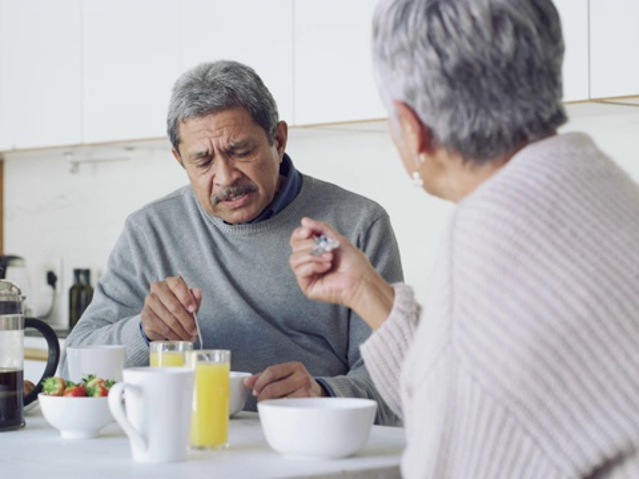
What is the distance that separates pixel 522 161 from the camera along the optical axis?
4.38 feet

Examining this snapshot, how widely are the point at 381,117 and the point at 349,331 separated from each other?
98cm

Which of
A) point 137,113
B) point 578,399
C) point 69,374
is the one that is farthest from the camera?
point 137,113

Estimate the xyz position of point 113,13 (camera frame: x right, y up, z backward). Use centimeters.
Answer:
(-69, 75, -409)

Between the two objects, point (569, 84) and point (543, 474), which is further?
point (569, 84)

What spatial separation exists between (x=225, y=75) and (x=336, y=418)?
102 centimetres

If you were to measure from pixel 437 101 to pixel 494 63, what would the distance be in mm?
78

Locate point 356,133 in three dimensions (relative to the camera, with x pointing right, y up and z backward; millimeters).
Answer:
(114, 331, -3834)

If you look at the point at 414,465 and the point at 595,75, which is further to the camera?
the point at 595,75

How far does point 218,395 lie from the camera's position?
5.55 ft

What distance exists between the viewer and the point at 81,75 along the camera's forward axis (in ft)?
13.8

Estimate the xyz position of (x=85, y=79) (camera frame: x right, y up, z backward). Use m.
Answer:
(-0.80, 0.55, -4.20)

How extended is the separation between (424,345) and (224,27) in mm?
2560

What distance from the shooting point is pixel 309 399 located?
170 cm

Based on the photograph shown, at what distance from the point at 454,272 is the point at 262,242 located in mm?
1278

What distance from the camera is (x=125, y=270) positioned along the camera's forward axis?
2603mm

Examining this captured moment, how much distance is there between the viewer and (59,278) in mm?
4799

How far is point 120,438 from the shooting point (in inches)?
69.9

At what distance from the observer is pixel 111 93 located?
4.09 m

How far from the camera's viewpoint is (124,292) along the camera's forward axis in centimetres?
257

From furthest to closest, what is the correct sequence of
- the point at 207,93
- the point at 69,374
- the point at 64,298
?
the point at 64,298 > the point at 207,93 > the point at 69,374

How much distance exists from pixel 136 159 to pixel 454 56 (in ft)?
10.9

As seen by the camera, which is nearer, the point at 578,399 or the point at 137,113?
the point at 578,399
